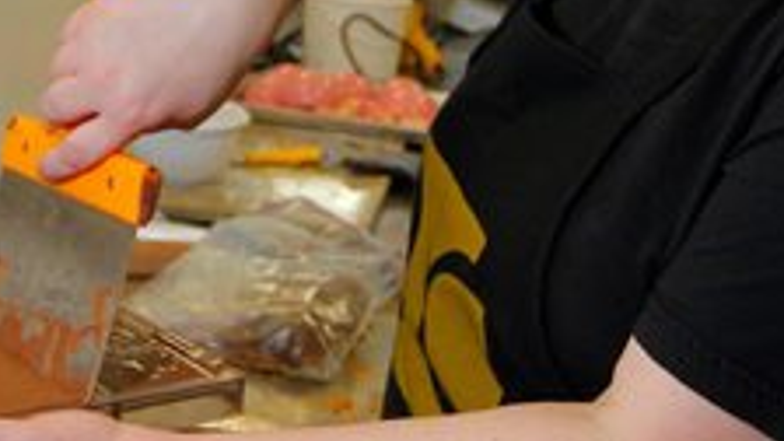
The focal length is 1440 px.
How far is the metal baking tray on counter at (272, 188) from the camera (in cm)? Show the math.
Edges: (163, 194), (387, 197)
Real size ≈ 31.7 cm
Apparent size = sqrt((387 - 163)^2 + (197 - 194)^2) = 224 px
Depth = focal length * real size / apparent size = 1440 * 31.7 / 224 = 203.8 cm
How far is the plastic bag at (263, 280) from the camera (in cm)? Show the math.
Edges: (158, 272), (344, 367)
Real size ≈ 22.2 cm
Apparent size = sqrt((344 - 158)^2 + (367 - 272)^2) = 209 px
Depth = focal length * real size / apparent size = 1440 * 22.2 / 209 = 153.0 cm
